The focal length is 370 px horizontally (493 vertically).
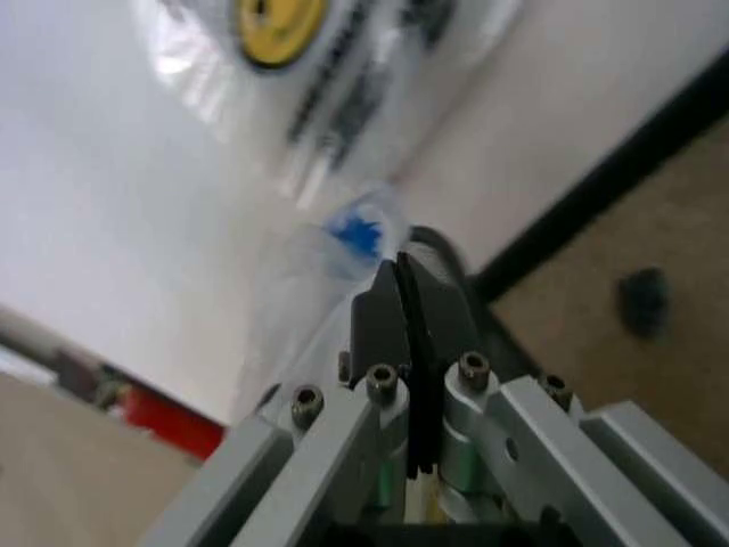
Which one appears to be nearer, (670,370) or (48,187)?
(670,370)

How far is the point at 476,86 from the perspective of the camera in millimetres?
391

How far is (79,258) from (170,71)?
0.409 meters

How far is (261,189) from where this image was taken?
0.515 m

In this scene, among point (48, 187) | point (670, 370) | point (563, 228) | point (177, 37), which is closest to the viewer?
point (670, 370)

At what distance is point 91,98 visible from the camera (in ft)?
1.566

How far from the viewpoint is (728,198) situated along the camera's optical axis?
346 millimetres

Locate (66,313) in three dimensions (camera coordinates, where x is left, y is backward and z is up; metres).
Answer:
(0.612, -0.769, -0.060)

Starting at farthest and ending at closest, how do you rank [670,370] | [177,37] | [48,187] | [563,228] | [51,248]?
[51,248]
[48,187]
[563,228]
[177,37]
[670,370]

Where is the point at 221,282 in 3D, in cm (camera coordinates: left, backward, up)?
(23.7, -63.6, -0.8)

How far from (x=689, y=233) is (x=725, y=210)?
0.028 metres

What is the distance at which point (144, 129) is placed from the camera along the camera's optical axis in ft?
1.612

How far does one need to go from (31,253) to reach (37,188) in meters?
0.149

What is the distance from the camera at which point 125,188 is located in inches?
21.75

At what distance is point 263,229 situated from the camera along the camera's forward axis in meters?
0.555

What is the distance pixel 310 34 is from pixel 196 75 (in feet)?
0.448

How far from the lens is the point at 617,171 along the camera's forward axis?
421 mm

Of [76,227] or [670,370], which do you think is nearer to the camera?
[670,370]

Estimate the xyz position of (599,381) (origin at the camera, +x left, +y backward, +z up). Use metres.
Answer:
(-0.254, -0.389, -0.084)

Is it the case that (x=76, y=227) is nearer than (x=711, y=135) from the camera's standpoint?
No

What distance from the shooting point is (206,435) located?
98.1 cm

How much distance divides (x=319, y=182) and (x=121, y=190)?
1.059ft

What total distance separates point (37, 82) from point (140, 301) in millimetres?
319
